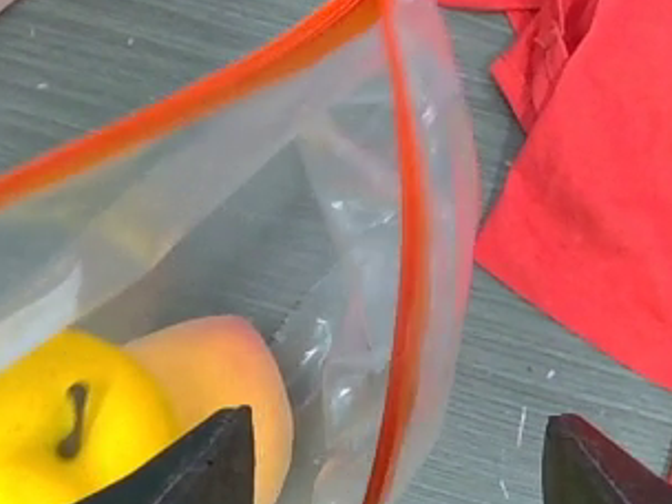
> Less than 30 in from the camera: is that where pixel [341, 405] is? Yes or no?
Yes.
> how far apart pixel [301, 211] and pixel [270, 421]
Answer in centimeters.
roughly 11.4 cm
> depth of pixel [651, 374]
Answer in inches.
Approximately 13.7 in.
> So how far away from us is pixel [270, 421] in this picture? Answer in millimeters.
Somewhere near 283 mm.
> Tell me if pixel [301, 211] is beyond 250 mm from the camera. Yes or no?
Yes.
